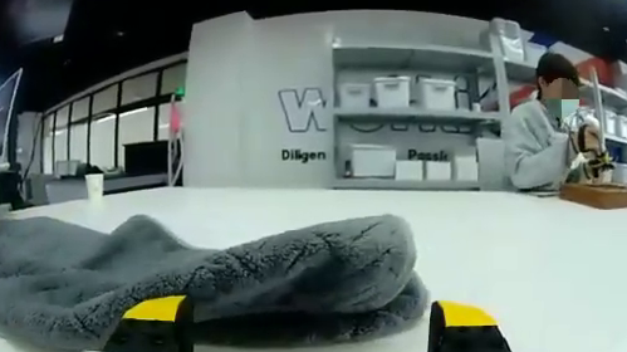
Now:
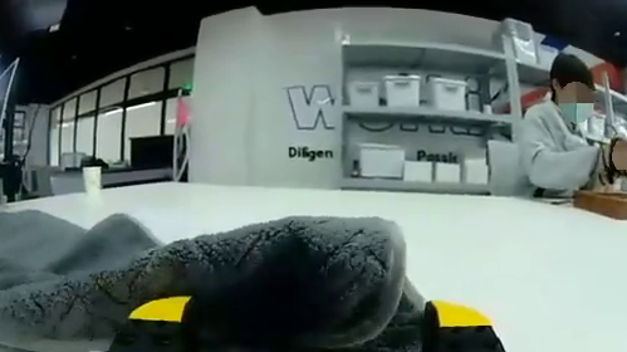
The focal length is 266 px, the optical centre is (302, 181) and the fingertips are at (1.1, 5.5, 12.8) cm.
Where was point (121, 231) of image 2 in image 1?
[142, 232]
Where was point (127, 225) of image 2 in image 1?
[148, 226]
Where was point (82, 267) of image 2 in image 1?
[109, 265]
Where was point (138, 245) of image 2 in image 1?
[162, 243]
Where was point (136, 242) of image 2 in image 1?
[159, 240]
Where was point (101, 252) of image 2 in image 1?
[122, 252]
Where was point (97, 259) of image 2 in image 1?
[123, 257]
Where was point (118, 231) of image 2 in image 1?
[139, 233]
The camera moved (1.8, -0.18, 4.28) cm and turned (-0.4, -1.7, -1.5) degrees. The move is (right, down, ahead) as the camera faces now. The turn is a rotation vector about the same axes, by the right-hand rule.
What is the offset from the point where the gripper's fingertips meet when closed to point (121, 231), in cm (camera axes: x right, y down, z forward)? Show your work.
In image 1: (142, 232)
Lens distortion: too large to triangulate
Depth by eye ≈ 24.0 cm
Right of the camera ≈ -20.0 cm
Down from the camera ≈ 5.6 cm
Offset = (right, down, depth) − fingertips = (-20.0, 5.6, 24.0) − (1.1, 5.5, 12.8) = (-21.1, 0.1, 11.2) cm
If I closed now, would that point be between the fingertips? no
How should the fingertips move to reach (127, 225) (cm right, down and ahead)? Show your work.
In image 1: (148, 226)
Lens distortion: too large to triangulate
Depth by eye ≈ 24.6 cm
Right of the camera ≈ -19.5 cm
Down from the camera ≈ 4.9 cm
Offset = (right, down, depth) − fingertips = (-19.5, 4.9, 24.6) − (1.1, 5.5, 12.8) = (-20.6, -0.6, 11.8) cm
If I closed now, would that point be between the fingertips? no
